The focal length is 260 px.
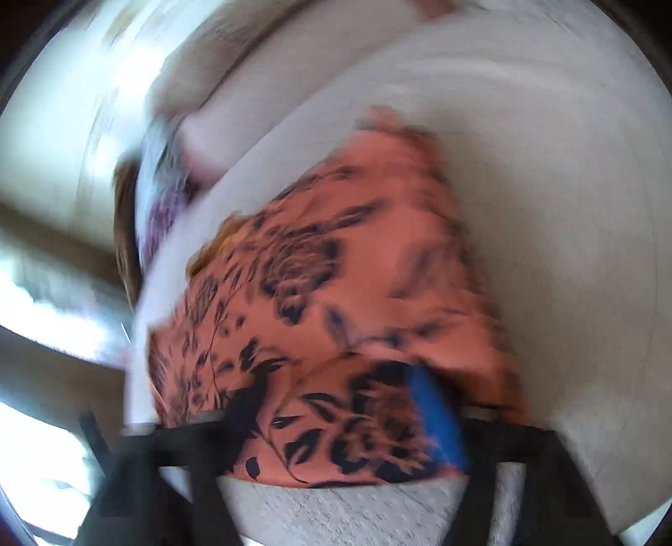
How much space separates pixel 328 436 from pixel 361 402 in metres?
0.026

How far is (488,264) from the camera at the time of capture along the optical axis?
0.132 metres

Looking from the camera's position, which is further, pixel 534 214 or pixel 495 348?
pixel 534 214

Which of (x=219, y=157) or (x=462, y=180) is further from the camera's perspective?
(x=219, y=157)

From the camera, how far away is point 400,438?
0.098m

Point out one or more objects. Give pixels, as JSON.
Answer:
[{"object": "garment", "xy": [336, 273]}]

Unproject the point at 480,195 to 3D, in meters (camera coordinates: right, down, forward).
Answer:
(0.095, -0.063, 0.147)

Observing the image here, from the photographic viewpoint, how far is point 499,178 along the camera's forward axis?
14.0 centimetres

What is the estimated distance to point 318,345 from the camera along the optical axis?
13.9 cm

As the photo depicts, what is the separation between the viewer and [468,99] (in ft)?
0.571

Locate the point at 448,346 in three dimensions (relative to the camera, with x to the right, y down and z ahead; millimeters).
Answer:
(43, 22, 94)

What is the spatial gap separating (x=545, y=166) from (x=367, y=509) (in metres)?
0.252

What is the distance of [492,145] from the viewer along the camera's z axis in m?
0.148

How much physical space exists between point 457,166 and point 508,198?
0.051m

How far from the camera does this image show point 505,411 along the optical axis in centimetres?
7.4

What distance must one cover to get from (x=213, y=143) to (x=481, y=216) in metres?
0.677

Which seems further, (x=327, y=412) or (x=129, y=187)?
(x=129, y=187)

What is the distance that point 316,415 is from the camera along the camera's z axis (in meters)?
0.125
